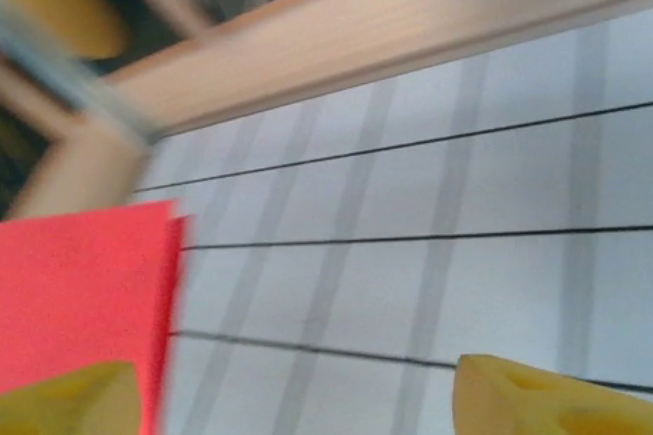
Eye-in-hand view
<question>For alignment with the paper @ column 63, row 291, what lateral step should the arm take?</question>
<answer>8.6 cm to the left</answer>
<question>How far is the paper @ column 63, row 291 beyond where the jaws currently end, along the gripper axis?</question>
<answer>about 10.5 cm</answer>
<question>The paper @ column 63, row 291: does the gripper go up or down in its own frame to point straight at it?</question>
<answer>down</answer>
